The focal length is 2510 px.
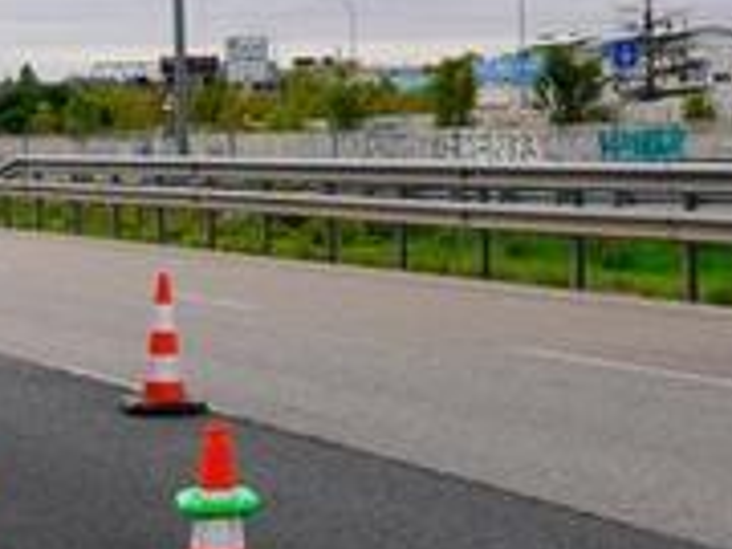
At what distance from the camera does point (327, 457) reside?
34.4ft

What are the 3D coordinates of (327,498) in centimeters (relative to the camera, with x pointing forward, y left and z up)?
(939, 15, -83)

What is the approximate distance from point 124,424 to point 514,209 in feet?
35.3

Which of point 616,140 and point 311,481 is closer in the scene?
point 311,481

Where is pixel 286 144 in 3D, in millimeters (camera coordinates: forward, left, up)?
(47793, 1512, 2469)

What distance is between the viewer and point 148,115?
77.6 meters

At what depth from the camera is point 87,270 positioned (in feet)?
79.1

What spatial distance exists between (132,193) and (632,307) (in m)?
12.2

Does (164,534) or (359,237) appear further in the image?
(359,237)

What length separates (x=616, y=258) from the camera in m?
26.0

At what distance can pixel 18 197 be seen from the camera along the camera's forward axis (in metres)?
36.7

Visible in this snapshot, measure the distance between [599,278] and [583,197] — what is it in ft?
2.80

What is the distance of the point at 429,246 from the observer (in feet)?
87.0

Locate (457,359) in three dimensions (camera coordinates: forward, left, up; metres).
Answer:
(14.69, -0.52, -0.49)

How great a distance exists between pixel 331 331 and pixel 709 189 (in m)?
4.48

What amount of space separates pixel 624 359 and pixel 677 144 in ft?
92.5

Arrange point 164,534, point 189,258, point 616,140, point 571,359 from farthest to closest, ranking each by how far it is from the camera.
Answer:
1. point 616,140
2. point 189,258
3. point 571,359
4. point 164,534

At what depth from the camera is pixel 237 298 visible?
19.9 metres

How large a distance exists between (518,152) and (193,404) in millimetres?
33163

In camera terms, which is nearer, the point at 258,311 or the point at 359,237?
the point at 258,311

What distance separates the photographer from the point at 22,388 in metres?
13.0

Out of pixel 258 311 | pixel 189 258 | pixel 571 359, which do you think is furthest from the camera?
pixel 189 258

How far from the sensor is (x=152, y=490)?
953 cm
